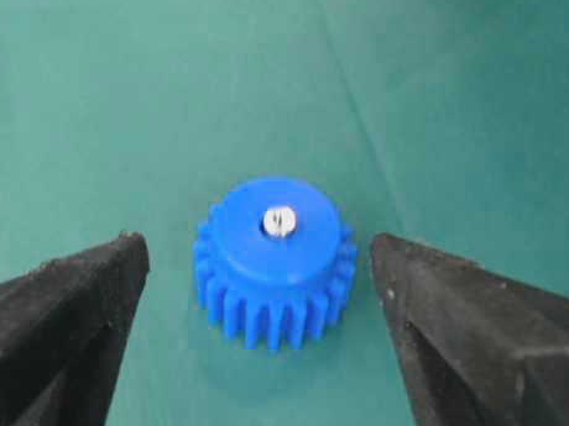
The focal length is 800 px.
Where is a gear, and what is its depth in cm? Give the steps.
Location: (273, 248)
Edge pixels: (274, 178), (274, 350)
Span in pixels = 350 - 178 = 172 px
Actual span ≈ 6.8 cm
Depth = focal length · actual span / span in pixels = 800 · 6.8 / 172 = 31.6 cm
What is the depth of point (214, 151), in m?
0.379
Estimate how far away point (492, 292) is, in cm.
11.1
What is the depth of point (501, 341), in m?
0.093
